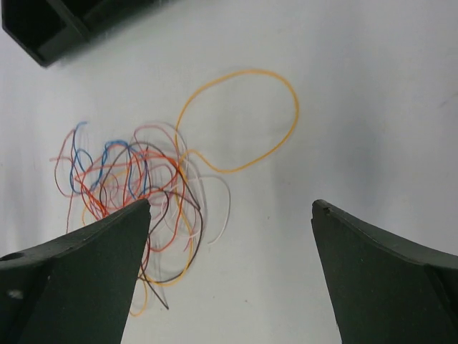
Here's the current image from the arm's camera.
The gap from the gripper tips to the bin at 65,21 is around 364mm.
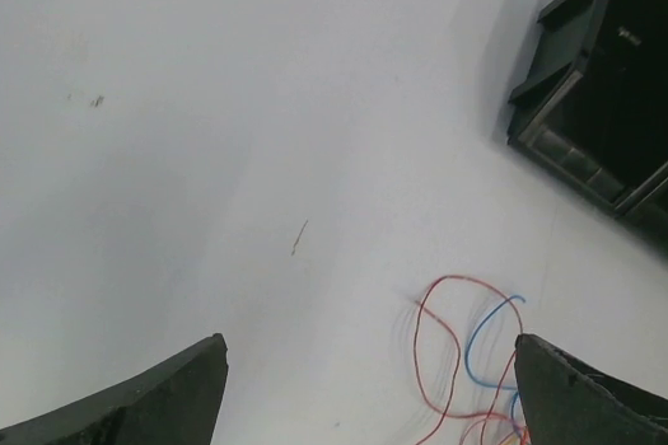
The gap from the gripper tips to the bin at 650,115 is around 393mm.
